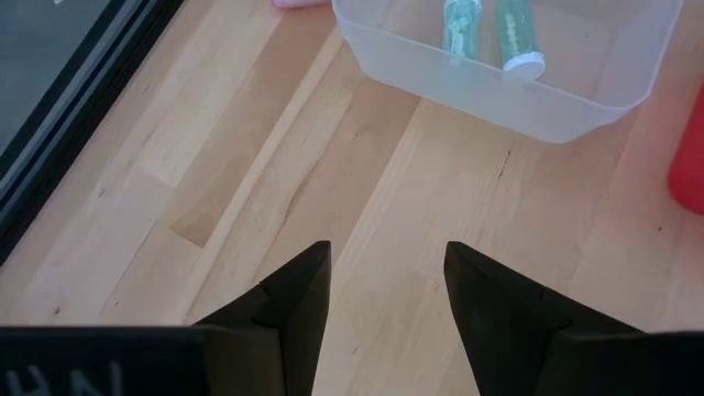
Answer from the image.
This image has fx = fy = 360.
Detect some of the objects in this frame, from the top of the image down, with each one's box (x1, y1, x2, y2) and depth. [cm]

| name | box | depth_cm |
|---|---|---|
| clear plastic container | [333, 0, 683, 143] | 25.8 |
| green glitter tube | [496, 0, 546, 80] | 23.5 |
| green glitter tube | [443, 0, 482, 59] | 25.6 |

